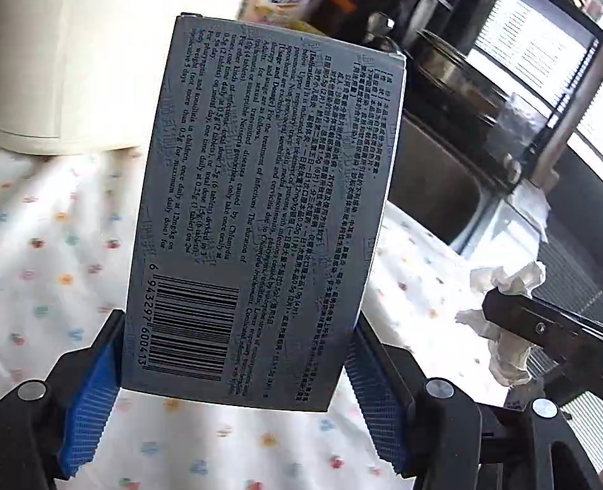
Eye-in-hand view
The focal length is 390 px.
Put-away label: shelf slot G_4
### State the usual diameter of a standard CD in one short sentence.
A standard CD is 12 centimetres in diameter.

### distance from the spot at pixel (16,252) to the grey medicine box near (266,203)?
roughly 0.167m

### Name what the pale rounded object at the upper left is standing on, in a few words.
The white spotted cloth

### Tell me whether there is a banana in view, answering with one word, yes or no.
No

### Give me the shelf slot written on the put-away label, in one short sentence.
The shelf slot is G_4.

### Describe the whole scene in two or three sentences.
A gripper with black and blue fingers holds up a grey box covered in small printed text, with a barcode near its lower end. Behind it is a white cloth with small colourful spots, and a pale rounded object stands at the upper left. A metal sink and some pots are visible at the upper right, and another black arm with crumpled white material on it reaches in from the right.

